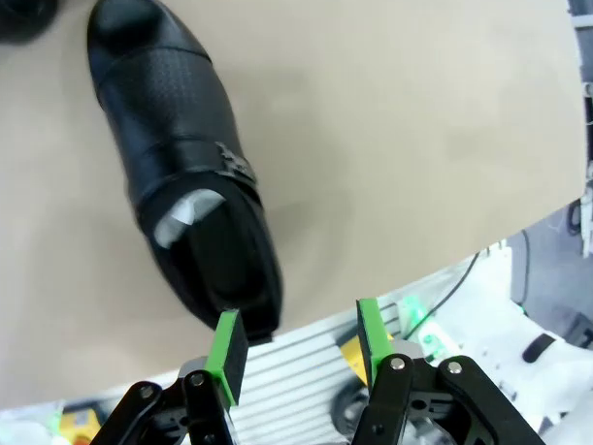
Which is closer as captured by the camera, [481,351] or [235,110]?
[235,110]

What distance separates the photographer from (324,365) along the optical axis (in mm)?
533

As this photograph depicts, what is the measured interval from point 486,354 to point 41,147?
0.560 metres

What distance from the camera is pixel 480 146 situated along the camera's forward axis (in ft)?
1.063

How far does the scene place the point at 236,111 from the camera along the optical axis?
262 mm

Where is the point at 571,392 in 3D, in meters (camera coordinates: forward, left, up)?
(0.295, -0.333, -0.205)

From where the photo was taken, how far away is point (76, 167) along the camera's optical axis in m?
0.241

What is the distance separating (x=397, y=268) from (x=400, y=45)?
0.213 metres

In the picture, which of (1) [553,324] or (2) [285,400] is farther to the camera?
(1) [553,324]

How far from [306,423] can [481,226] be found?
1.507 ft

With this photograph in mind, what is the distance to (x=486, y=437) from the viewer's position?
2.93 inches

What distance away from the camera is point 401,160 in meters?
0.307

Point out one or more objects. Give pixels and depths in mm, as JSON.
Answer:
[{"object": "shoe", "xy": [178, 150], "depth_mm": 184}, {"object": "small metal buckle", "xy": [236, 167], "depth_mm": 198}]

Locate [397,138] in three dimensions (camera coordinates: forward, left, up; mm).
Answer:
(300, -90, 75)

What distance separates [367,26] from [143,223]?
9.32 inches

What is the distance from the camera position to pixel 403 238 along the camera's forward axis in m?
0.331

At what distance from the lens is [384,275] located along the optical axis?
339 millimetres

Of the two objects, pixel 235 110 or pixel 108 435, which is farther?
pixel 235 110
